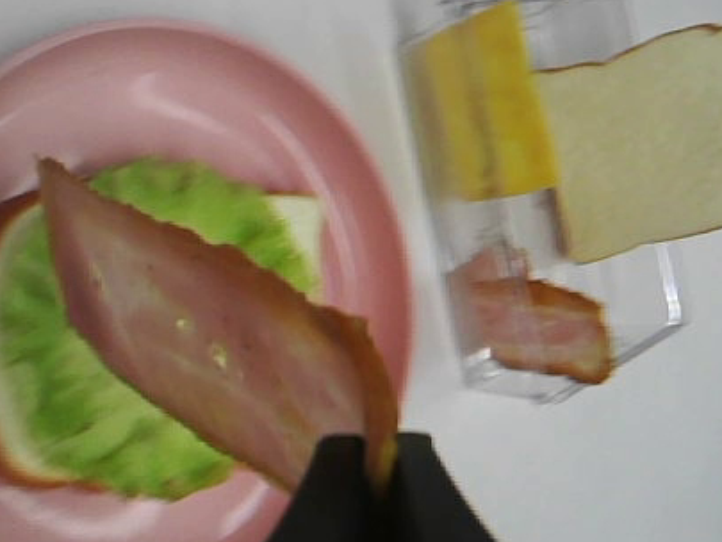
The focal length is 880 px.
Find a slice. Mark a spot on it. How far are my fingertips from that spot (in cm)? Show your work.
Where the fingertips would meet: pixel (365, 497), depth ≈ 12.1 cm
Slice: pixel (692, 134), depth ≈ 44.5 cm
Ahead = object depth − fingertip depth = 44.5 − 12.1 = 32.4 cm
Right of the fingertips ≈ 16.4 cm
Down from the fingertips ≈ -9.8 cm
Distance = √(ahead² + right² + down²) = √(32.4² + 16.4² + (-9.8)²) = 37.6 cm
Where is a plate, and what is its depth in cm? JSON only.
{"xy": [93, 98], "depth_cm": 31.4}
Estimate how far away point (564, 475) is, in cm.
48.7
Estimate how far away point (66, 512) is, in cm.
30.1
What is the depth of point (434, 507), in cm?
9.5
